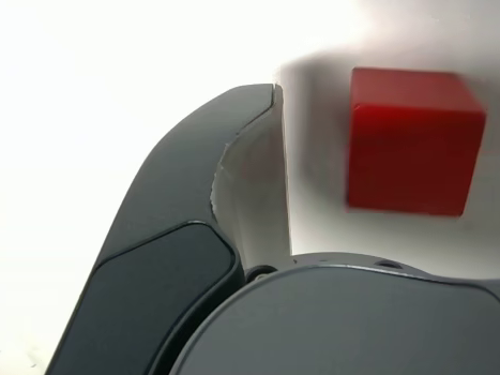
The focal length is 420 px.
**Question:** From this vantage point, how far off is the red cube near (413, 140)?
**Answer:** 0.126 meters

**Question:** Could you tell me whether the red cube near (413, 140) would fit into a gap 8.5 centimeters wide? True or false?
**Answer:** true

